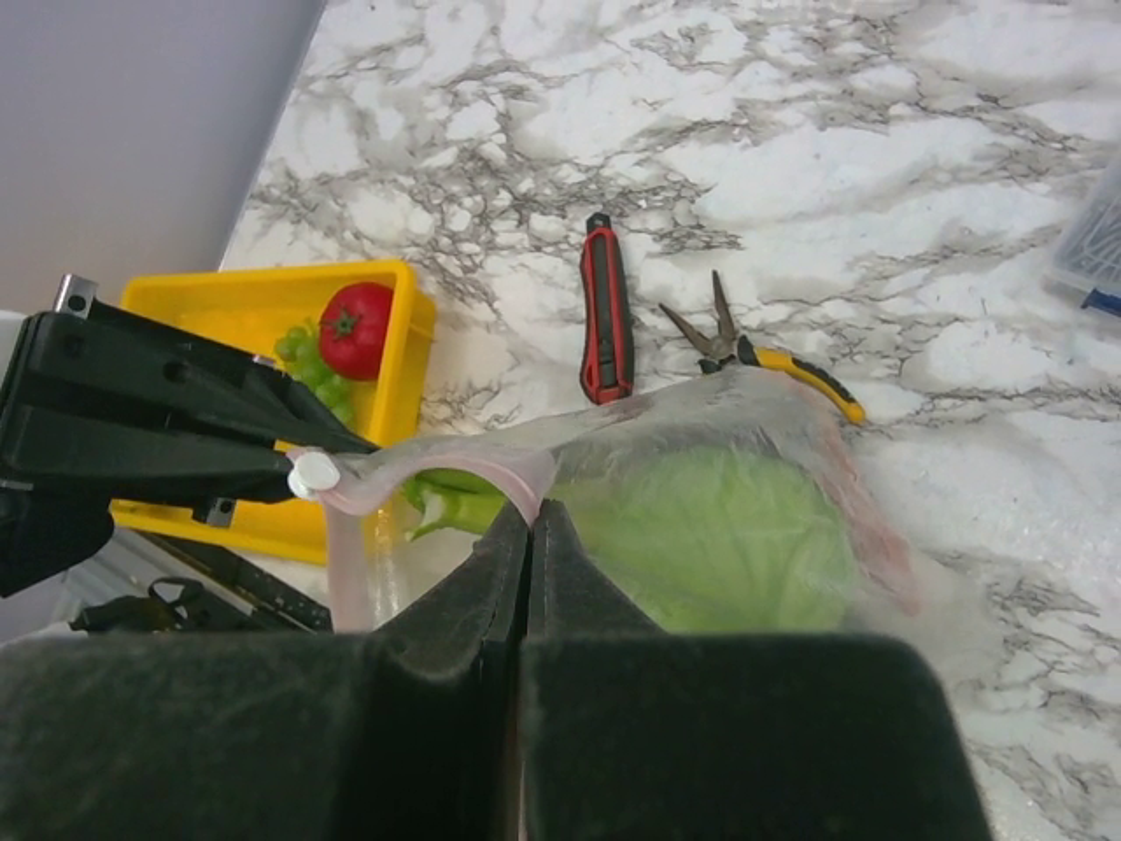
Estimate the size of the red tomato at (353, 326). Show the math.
Physical span ≈ 7.5 cm
Edge pixels: (346, 376), (359, 284)
Span in pixels = √((359 - 346)² + (376 - 284)²) = 93 px
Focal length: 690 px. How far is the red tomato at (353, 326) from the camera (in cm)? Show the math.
Distance = focal length × physical span / span in pixels = 690 × 7.5 / 93 = 55.6 cm
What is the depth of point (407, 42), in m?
0.689
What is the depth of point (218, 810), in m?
0.029
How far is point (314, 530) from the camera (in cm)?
60.9
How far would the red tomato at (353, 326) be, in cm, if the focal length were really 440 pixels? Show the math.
Distance = focal length × physical span / span in pixels = 440 × 7.5 / 93 = 35.5 cm
